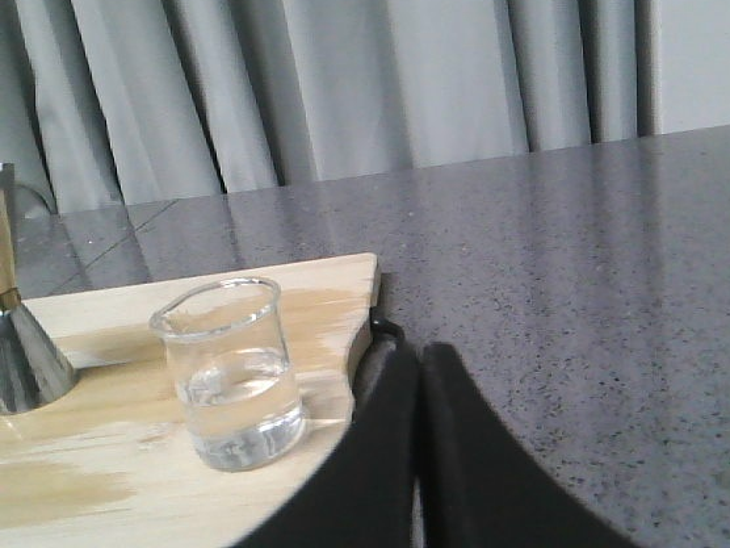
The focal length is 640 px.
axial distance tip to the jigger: 17 centimetres
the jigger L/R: left
